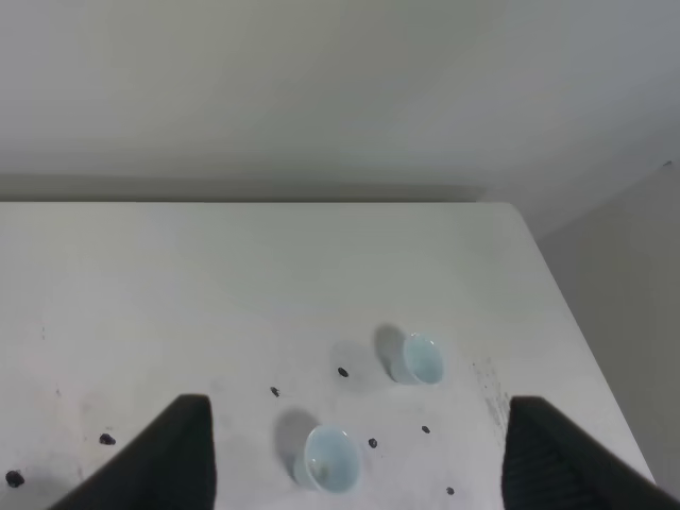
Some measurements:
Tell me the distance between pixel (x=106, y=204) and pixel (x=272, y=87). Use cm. The straight-line distance between pixel (x=106, y=204) and pixel (x=272, y=87) is 17.9 centimeters.
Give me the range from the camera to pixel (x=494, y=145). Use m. In this image, the depth of pixel (x=494, y=145) is roughly 0.912 meters.
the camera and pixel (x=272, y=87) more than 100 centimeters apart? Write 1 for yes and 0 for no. 0
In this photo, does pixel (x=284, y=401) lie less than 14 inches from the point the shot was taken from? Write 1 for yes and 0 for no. 0
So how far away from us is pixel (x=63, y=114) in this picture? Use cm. Measured from the camera, pixel (x=63, y=114) is 51.3 centimeters away.
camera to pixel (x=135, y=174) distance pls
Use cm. Pixel (x=135, y=174) lies at roughly 62.5 centimeters from the camera.
